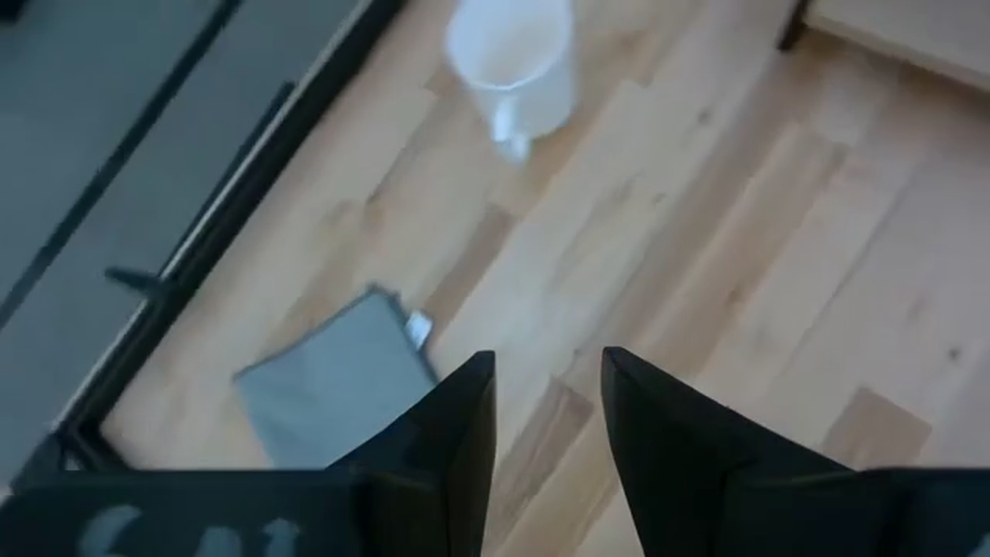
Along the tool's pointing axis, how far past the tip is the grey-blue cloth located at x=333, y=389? 25.4 centimeters.
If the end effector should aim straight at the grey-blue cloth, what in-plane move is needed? Left: 14.6 centimeters, down: 16.3 centimeters.
